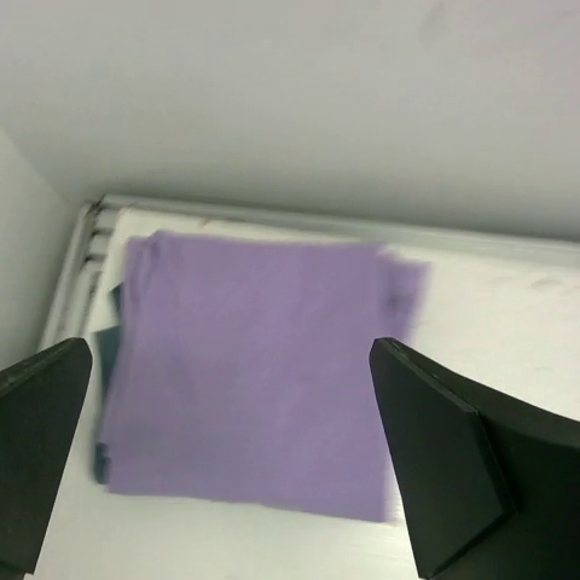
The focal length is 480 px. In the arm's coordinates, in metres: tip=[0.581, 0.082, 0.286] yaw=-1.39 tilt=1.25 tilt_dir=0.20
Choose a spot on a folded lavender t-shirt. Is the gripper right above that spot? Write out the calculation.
Folded lavender t-shirt: at (256, 387)
Spot straight below the gripper: (256, 421)
Gap right in the picture ≈ 0.001 m
Gap up in the picture ≈ 0.026 m
Picture right, in the arm's axes = (cos(yaw), sin(yaw)) = (cos(-1.39), sin(-1.39)) = (0.180, -0.984)
Picture up, in the arm's axes = (-sin(yaw), cos(yaw)) = (0.984, 0.180)
Move = gap right × picture right + gap up × picture up = 0.001 × (0.180, -0.984) + 0.026 × (0.984, 0.180) = (0.026, 0.004) m
Goal = tip + move = (0.581, 0.082) + (0.026, 0.004) = (0.607, 0.086) m
Distance to move = √(0.026² + 0.004²) = 0.026 m
Lined up (within 0.02 m)? 0.026 ≥ 0.02, so no
